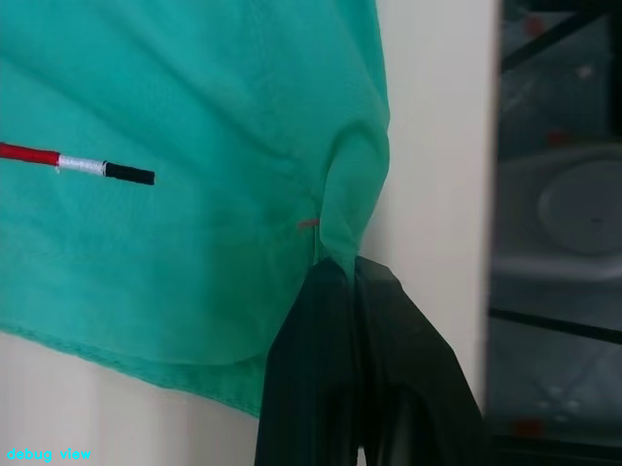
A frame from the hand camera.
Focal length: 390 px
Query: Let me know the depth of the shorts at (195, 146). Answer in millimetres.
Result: 114 mm
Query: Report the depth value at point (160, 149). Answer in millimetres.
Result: 116 mm
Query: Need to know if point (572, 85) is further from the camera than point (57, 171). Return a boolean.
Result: true
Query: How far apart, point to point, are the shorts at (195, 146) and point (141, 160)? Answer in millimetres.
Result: 19 mm
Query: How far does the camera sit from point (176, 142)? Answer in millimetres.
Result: 115 mm
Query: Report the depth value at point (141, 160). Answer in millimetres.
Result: 118 mm
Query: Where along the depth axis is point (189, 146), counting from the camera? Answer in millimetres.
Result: 115 mm
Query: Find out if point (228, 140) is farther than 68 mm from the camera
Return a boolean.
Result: true
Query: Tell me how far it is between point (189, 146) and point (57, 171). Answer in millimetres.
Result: 43 mm
